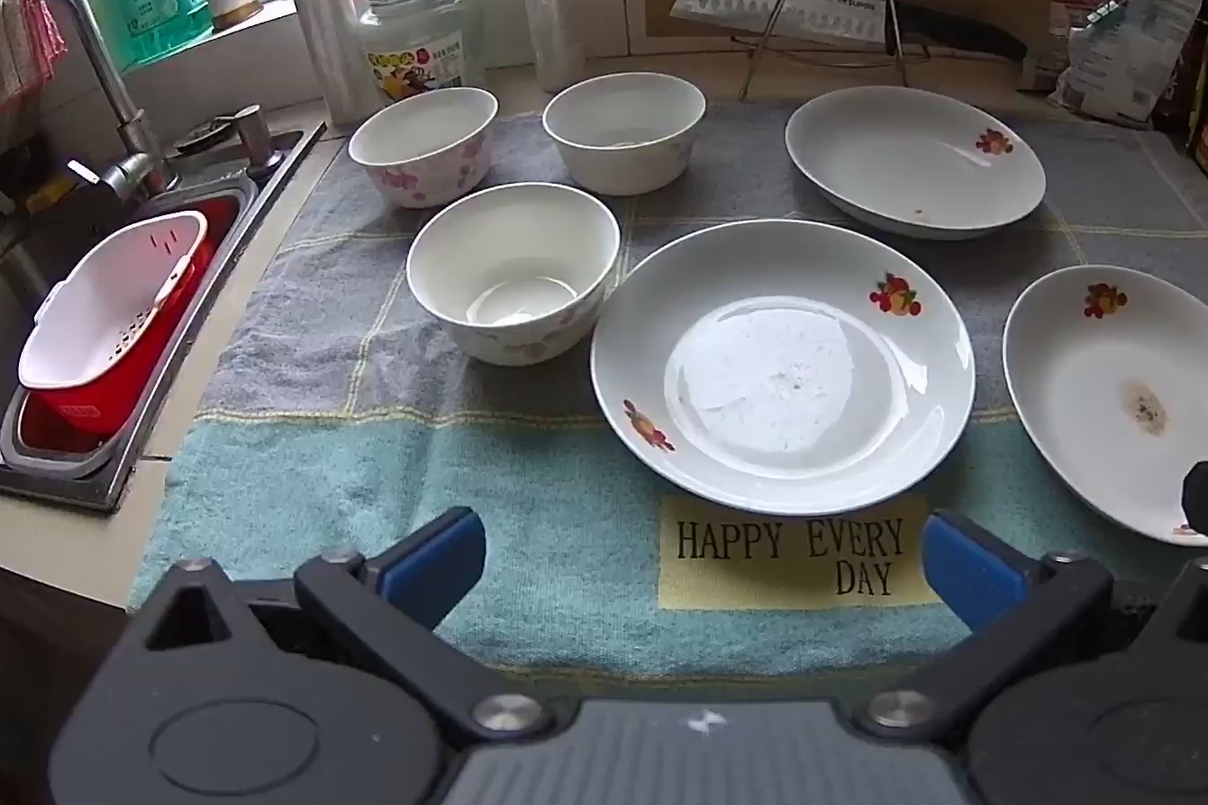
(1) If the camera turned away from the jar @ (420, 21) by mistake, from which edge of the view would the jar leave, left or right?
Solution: left
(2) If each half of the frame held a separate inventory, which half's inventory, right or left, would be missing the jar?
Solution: right
